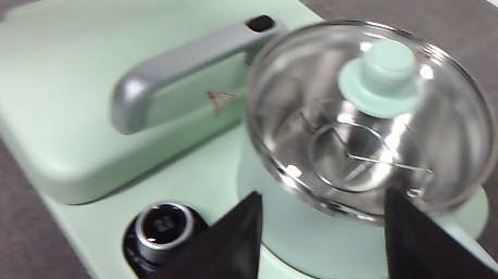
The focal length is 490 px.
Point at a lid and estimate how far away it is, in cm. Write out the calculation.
Position in the image: (362, 110)
Opposite edges: (248, 91), (496, 154)
Size in the image = sqrt((496 - 248)**2 + (154 - 91)**2) = 256 px
True size ~ 15.4 cm
Distance from the camera = focal length * true size / size in the image = 490 * 15.4 / 256 = 29.5 cm
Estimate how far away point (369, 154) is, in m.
0.367
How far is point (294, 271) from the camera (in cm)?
31.7
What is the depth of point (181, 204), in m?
0.311
